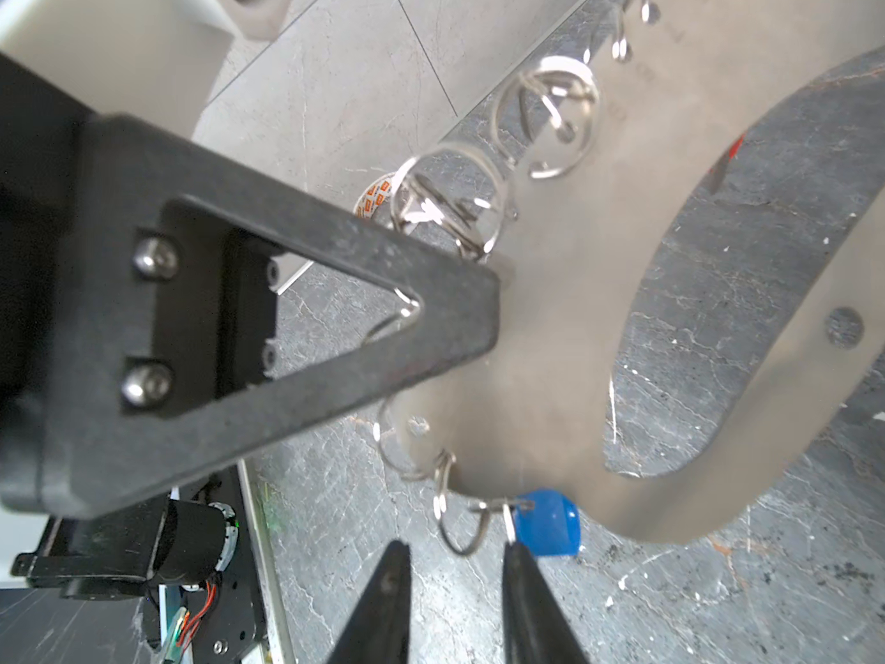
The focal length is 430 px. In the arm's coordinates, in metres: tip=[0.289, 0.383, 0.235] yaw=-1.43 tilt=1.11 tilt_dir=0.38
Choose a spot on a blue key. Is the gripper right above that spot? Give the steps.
Blue key: pixel (544, 544)
Spot straight below the gripper: (605, 599)
Error right in the picture ≈ 0.021 m (measured in the arm's xy plane; from this camera angle, the point appears left of the landing spot)
Error up in the picture ≈ 0.002 m
Picture right, in the arm's axes = (cos(yaw), sin(yaw)) = (cos(-1.43), sin(-1.43)) = (0.140, -0.990)
Picture up, in the arm's axes = (-sin(yaw), cos(yaw)) = (0.990, 0.140)
Move = error right × picture right + error up × picture up = 0.021 × (0.140, -0.990) + 0.002 × (0.990, 0.140) = (0.005, -0.021) m
Target = tip + move = (0.289, 0.383) + (0.005, -0.021) = (0.294, 0.362) m
Distance to move = √(0.005² + (-0.021)²) = 0.022 m
Lined up (within 0.02 m)? 0.022 ≥ 0.02, so no
